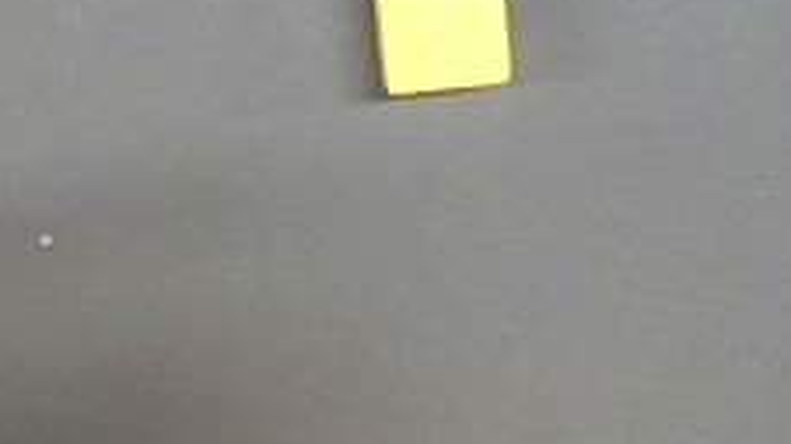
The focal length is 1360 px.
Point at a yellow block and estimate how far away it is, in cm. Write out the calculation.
Position in the image: (442, 8)
Edge pixels: (380, 33), (505, 20)
Size in the image = sqrt((505 - 380)**2 + (33 - 20)**2) = 126 px
Physical size ~ 4.9 cm
Depth = focal length * physical size / size in the image = 1360 * 4.9 / 126 = 52.9 cm
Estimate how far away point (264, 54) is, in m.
0.578
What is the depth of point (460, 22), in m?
0.529
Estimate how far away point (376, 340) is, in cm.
59.6
